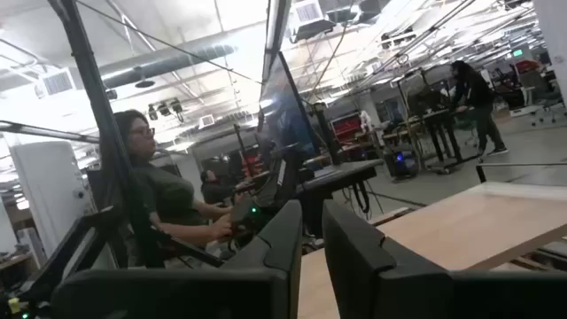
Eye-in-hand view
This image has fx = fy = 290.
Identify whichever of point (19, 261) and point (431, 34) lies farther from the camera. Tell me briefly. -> I think point (431, 34).
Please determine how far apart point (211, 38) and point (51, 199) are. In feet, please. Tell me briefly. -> Around 9.0 feet, point to point.
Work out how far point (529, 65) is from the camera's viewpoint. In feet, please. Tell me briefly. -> It's roughly 15.1 feet from the lens.
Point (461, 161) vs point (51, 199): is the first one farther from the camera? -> Yes.
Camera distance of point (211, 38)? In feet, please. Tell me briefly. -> The camera is 10.9 feet from point (211, 38).
